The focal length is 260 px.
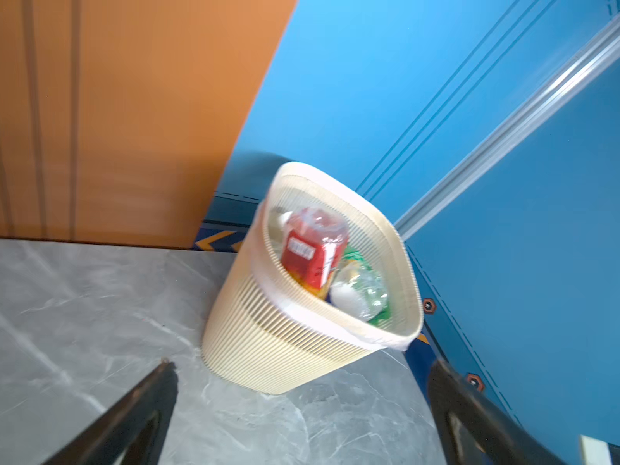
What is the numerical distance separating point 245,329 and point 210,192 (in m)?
0.259

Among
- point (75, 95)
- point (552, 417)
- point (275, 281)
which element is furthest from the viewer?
point (552, 417)

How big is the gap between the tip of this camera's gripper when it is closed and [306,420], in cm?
47.9

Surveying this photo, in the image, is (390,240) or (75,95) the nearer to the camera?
(75,95)

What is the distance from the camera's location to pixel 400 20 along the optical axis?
1.223 feet

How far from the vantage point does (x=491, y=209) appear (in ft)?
2.209

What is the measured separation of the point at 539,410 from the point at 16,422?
88.6 cm

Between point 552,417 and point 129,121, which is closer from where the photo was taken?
point 129,121

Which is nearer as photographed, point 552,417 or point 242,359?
point 242,359

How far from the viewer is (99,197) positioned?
0.410m

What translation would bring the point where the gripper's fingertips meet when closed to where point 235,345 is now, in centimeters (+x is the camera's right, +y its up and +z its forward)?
(-10.2, -9.9, 27.3)

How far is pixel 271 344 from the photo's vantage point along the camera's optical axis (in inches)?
13.16

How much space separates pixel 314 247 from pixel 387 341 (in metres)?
0.137

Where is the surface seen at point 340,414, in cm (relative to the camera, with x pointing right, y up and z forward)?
(6.1, -34.3, 53.5)

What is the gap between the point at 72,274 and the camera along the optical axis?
0.413 meters

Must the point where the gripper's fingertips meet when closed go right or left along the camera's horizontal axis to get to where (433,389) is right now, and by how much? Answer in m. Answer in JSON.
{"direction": "right", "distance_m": 0.048}

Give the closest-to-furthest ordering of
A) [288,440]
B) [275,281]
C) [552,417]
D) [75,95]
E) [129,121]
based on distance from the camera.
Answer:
[275,281] < [75,95] < [129,121] < [288,440] < [552,417]

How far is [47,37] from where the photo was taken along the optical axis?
258 mm

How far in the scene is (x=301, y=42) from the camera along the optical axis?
0.347 metres

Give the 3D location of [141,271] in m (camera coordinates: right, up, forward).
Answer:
(-0.314, -0.068, 0.477)

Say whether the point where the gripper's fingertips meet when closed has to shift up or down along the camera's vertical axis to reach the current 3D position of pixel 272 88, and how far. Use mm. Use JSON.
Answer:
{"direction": "up", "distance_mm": 248}

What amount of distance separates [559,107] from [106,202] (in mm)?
931

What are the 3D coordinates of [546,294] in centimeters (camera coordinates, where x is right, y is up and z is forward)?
(51.1, -12.5, 58.1)

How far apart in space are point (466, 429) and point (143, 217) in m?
0.530

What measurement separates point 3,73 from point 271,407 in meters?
0.557

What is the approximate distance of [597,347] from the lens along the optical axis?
519 mm

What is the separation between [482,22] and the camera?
1.388 ft
